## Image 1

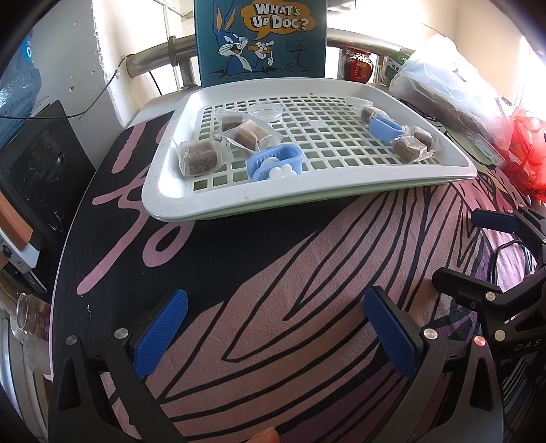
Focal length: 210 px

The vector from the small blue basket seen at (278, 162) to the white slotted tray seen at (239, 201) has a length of 4 cm.
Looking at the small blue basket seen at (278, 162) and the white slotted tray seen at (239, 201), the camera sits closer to the white slotted tray.
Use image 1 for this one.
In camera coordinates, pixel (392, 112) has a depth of 25 cm.
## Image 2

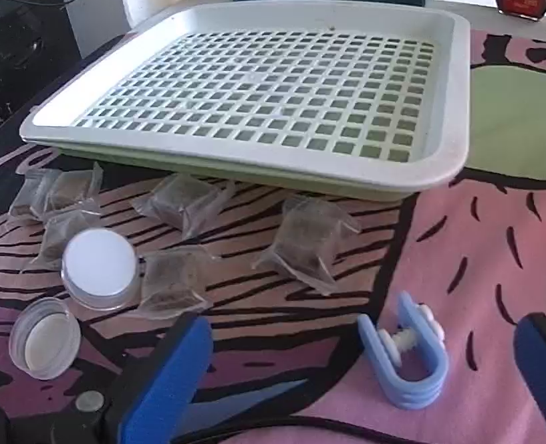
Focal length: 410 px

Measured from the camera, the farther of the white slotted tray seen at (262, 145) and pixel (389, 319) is the white slotted tray seen at (262, 145).
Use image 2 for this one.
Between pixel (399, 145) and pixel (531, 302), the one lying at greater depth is pixel (399, 145).
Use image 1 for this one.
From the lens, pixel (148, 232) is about 14 cm away.
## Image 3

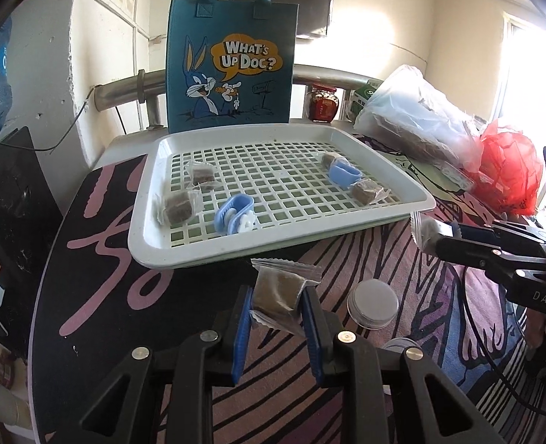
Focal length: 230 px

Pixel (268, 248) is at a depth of 15 cm.
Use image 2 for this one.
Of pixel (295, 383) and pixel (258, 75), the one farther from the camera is pixel (258, 75).
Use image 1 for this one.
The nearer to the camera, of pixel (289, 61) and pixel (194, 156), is pixel (194, 156).
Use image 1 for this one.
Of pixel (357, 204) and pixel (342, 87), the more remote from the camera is pixel (342, 87).
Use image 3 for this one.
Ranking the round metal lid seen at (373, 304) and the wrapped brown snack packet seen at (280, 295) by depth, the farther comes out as the round metal lid.
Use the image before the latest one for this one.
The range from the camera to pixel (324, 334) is 16 cm.
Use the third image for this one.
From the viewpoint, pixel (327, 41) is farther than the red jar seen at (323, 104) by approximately 80 cm.
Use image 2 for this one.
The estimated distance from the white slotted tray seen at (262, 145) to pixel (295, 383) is 11 cm.
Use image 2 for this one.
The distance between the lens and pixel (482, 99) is 26 cm.
